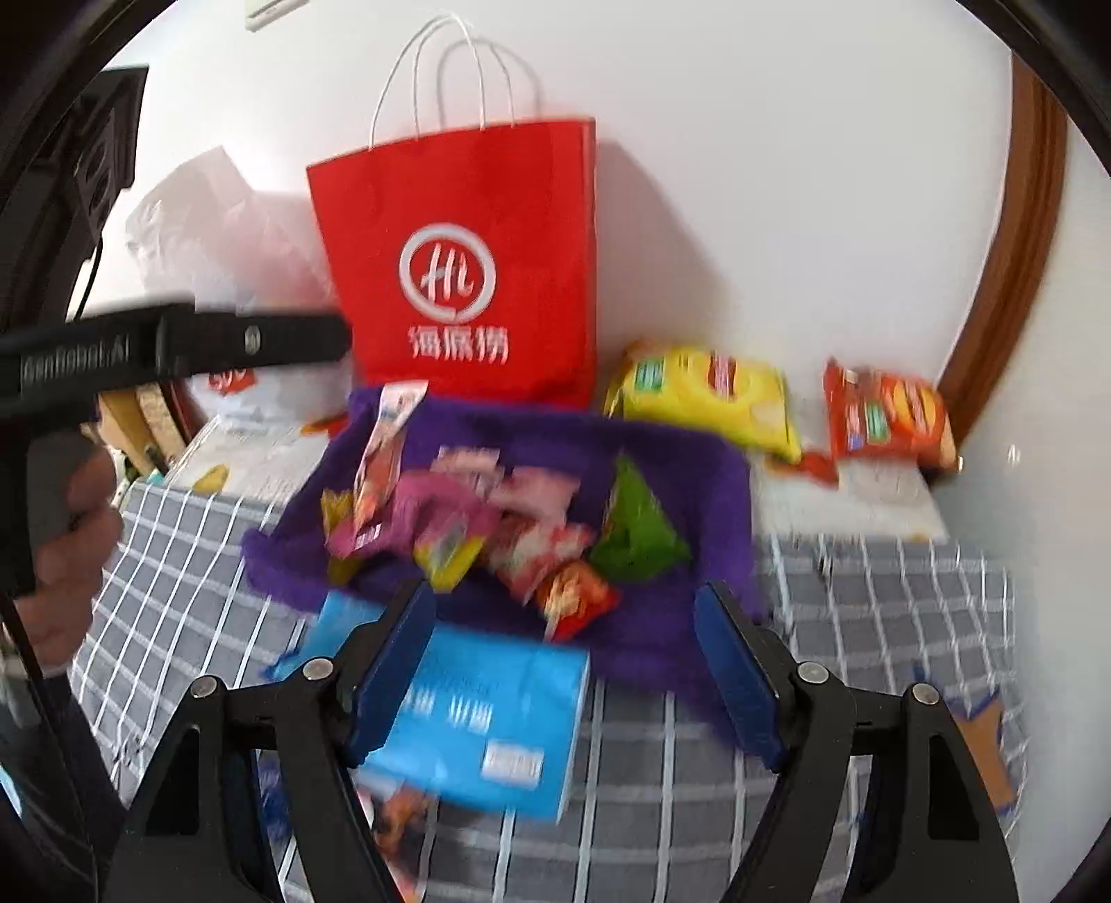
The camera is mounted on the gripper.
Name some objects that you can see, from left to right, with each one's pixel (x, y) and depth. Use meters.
- pink snack package: [423, 507], 0.254 m
- red paper bag: [462, 262], 0.295 m
- red snack package: [522, 551], 0.261 m
- pink snack package: [541, 494], 0.294 m
- red snack package: [571, 597], 0.249 m
- green snack package: [638, 542], 0.262 m
- purple fabric basket: [700, 481], 0.324 m
- yellow chip bag: [742, 402], 0.372 m
- red snack package: [820, 467], 0.363 m
- red snack package: [873, 413], 0.359 m

